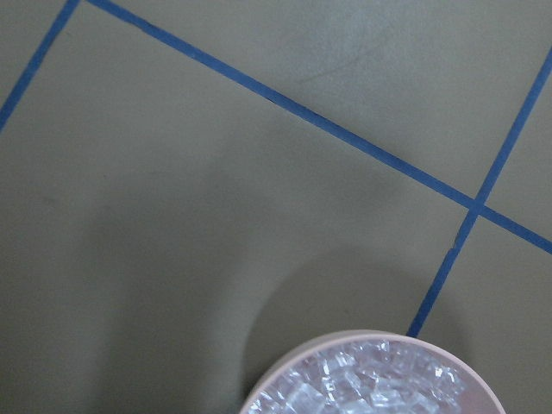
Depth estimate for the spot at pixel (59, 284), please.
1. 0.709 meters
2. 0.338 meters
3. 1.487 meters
2
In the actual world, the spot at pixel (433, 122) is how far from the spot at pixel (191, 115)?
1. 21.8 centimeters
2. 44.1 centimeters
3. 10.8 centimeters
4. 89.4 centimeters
1
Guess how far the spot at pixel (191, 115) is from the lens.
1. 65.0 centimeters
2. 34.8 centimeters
2
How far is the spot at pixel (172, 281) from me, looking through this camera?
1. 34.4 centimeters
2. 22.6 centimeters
1
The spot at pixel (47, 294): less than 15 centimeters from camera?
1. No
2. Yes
1
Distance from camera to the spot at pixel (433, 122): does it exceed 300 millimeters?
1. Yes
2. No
1
